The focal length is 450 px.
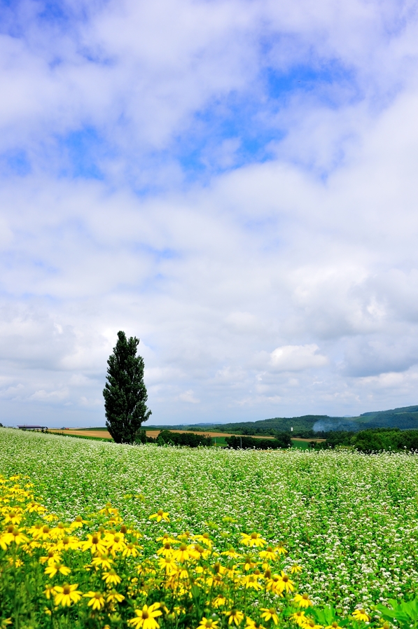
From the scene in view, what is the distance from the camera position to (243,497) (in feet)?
36.0

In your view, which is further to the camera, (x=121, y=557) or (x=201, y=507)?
(x=201, y=507)

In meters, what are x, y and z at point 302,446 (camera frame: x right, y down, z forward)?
(4.34, 6.21, 21.48)

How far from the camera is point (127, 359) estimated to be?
31199 mm

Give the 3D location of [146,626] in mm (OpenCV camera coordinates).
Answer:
(-400, 2003, 2962)

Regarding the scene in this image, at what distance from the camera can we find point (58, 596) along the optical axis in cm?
312

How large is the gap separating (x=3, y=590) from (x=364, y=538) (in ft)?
24.1

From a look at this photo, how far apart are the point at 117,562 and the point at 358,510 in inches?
313

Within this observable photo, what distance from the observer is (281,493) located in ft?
36.8

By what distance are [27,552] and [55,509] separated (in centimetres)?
631

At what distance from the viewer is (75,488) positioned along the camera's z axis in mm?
11968

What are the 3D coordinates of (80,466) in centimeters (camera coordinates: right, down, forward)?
(-412, 493, 1469)

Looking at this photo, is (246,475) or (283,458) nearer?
(246,475)

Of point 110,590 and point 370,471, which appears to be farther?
point 370,471

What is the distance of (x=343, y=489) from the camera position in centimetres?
1160

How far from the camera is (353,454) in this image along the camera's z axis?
17.5 metres

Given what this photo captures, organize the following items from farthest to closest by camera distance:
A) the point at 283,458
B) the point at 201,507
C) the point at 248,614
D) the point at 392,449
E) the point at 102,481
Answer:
the point at 392,449 → the point at 283,458 → the point at 102,481 → the point at 201,507 → the point at 248,614

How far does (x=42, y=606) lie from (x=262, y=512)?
7.13m

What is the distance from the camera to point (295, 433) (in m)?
38.7

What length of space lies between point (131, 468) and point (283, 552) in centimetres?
1087

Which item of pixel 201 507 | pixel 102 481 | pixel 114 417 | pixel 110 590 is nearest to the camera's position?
pixel 110 590

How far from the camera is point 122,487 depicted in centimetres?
1216

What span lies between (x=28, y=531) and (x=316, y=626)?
8.60ft
